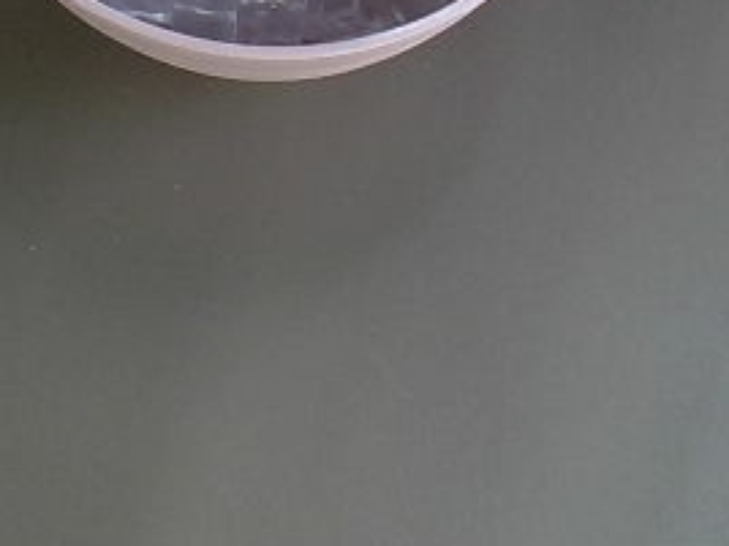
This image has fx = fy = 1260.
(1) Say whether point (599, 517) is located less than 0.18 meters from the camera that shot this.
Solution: no
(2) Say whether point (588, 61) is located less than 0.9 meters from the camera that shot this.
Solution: yes
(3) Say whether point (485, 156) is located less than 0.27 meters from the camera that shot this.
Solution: no
